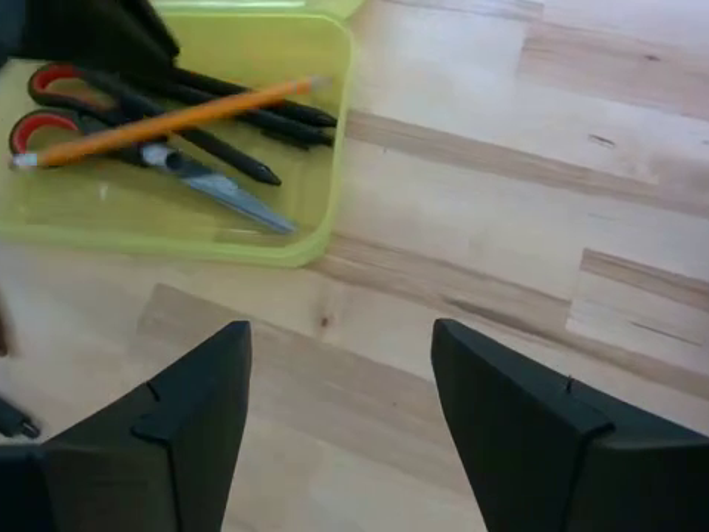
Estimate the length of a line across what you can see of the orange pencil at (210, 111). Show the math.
True span ≈ 19.4 cm
Edges: (15, 166), (327, 79)
Span in pixels = √((327 − 15)² + (166 − 79)²) = 324 px
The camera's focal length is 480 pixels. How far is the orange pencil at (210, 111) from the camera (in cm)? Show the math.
Distance from the camera = focal length × true span / span in pixels = 480 × 19.4 / 324 = 28.7 cm
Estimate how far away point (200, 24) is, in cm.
27.7
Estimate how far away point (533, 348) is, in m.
0.23
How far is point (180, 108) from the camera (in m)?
0.29
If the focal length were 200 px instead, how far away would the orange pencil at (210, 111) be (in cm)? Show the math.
Distance from the camera = focal length × true span / span in pixels = 200 × 19.4 / 324 = 12.0 cm
